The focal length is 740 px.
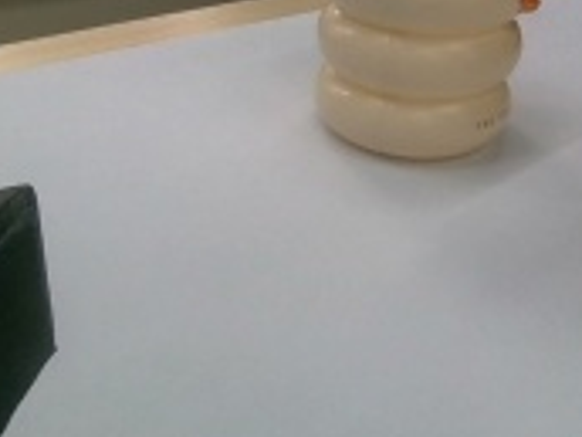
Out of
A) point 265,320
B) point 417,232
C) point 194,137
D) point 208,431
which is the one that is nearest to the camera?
point 208,431

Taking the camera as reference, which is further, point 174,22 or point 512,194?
point 174,22

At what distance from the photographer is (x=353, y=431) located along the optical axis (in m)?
0.223

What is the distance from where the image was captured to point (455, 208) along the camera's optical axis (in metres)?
0.327

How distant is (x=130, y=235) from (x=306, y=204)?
7.7cm

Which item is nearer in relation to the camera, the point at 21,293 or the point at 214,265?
the point at 21,293

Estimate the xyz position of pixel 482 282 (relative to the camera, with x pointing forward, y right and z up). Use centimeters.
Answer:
(28.3, 7.4, -2.5)

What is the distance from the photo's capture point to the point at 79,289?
0.901 ft

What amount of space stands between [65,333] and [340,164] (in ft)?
0.512

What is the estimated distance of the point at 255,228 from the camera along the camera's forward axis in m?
0.311

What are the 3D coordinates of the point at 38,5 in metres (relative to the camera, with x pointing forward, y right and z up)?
(1.584, -0.545, 0.463)

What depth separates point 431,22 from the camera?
316mm

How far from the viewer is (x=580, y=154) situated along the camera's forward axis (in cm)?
37.2

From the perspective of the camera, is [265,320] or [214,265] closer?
[265,320]

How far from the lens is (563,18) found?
0.557 metres

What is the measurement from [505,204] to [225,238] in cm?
12.8

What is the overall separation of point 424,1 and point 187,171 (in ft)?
0.437

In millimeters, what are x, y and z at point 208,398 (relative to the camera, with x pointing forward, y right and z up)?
(234, -25, -55)

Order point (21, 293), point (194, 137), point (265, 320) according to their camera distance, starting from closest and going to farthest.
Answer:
point (21, 293) < point (265, 320) < point (194, 137)

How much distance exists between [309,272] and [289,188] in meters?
0.062

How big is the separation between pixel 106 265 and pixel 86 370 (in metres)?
0.055

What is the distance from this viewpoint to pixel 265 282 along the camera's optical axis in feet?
0.923

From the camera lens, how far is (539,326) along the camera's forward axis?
263 mm
